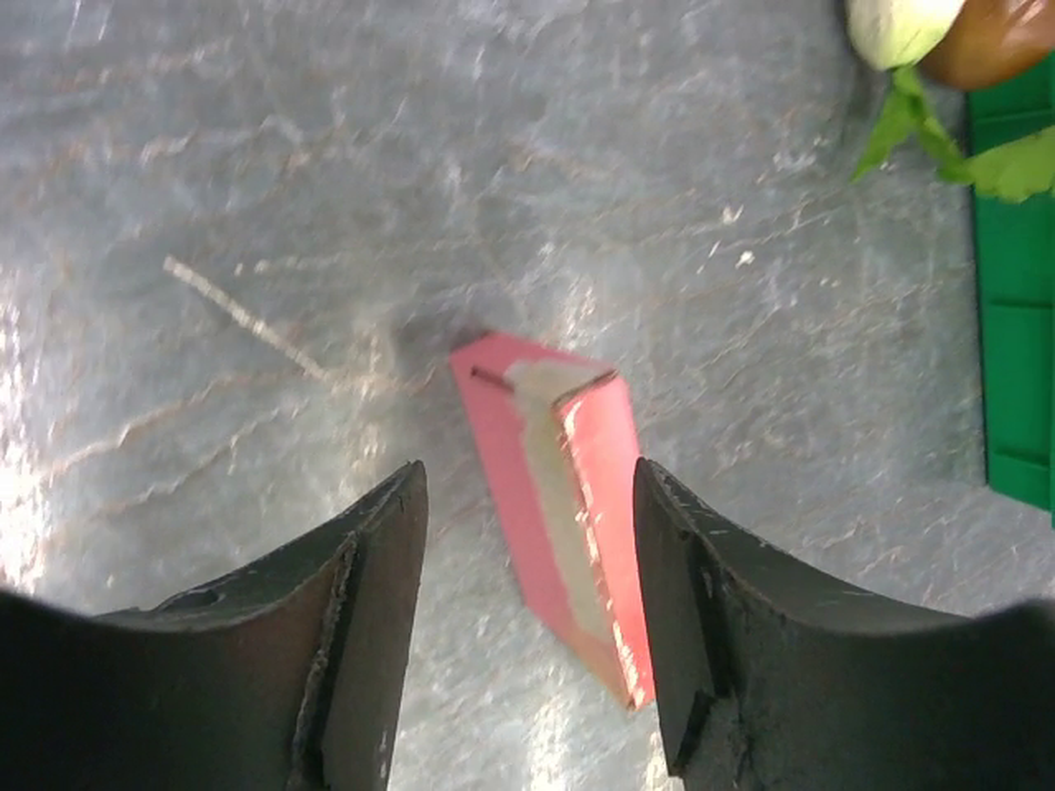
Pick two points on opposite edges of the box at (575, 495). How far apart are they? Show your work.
Physical size: about 13.6 cm
Opposite edges: (528, 342), (640, 703)
Size in pixels = sqrt((640 - 528)^2 + (703 - 342)^2) = 378 px
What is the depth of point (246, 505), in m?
0.23
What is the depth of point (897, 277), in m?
0.39
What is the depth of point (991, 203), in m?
0.41
